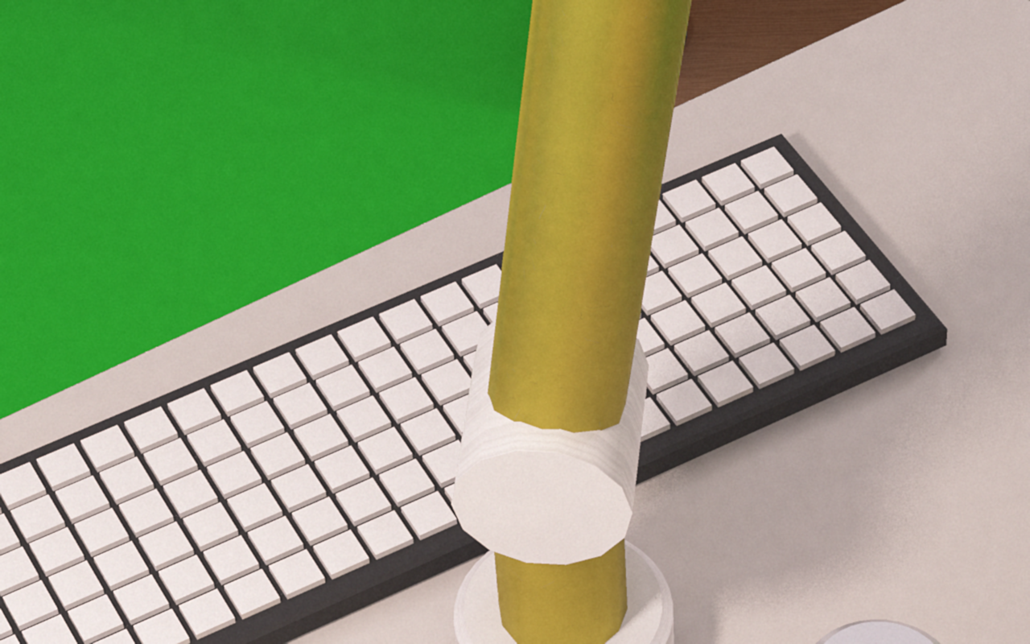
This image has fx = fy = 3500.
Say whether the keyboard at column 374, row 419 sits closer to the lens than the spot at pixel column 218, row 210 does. yes
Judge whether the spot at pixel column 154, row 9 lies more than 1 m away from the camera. yes
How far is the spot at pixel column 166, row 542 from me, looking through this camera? 1.35 m
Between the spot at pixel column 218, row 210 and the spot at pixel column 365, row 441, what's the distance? 1.20 m
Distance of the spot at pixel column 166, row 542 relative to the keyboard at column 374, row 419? 0.10 m
